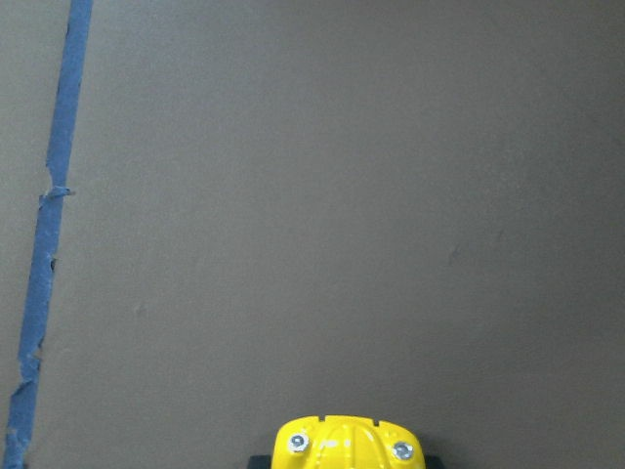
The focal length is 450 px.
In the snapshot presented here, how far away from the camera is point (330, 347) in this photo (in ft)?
0.576

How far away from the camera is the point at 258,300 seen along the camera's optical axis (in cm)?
18.0

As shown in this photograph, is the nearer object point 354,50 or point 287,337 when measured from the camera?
point 287,337

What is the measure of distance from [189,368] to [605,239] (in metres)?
0.172

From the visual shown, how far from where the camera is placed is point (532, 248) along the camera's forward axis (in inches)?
7.11

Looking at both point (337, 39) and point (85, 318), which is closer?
point (85, 318)

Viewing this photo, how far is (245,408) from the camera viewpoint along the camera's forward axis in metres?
0.172

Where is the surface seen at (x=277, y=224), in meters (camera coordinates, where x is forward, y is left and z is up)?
(0.186, 0.014, 0.005)

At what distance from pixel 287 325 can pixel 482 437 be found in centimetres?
8.3

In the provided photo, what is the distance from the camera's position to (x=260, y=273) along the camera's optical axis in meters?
0.182

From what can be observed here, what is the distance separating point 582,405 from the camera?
16.8cm

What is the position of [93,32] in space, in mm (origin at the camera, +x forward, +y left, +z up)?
(207, 100, 93)

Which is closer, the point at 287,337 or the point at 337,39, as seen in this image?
the point at 287,337

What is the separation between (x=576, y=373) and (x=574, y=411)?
1.4 cm

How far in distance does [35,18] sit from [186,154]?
101mm

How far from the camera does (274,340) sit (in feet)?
0.580

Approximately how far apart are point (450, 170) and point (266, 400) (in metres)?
0.118

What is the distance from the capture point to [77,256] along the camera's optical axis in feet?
0.610

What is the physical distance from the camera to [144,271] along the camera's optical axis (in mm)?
184

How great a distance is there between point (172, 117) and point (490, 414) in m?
0.175

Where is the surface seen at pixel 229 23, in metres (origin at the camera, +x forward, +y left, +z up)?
(0.205, 0.038, 0.096)
